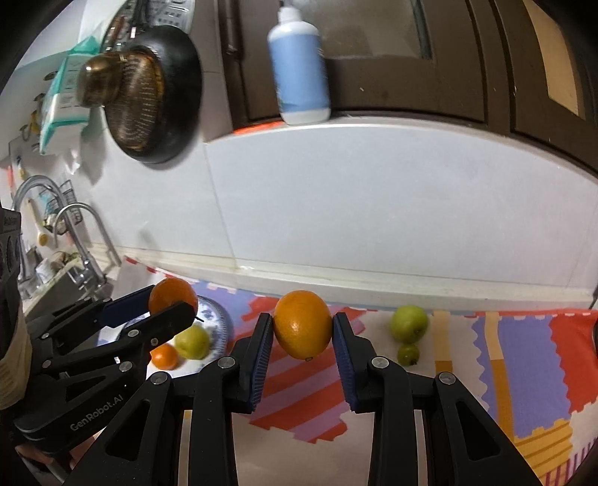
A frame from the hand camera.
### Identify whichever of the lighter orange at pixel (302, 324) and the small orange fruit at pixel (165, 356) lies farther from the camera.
The small orange fruit

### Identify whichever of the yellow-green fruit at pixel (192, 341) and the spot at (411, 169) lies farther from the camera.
The yellow-green fruit at pixel (192, 341)

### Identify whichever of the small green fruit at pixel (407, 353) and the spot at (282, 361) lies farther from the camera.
The spot at (282, 361)

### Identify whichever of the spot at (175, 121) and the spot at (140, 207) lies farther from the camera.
The spot at (140, 207)

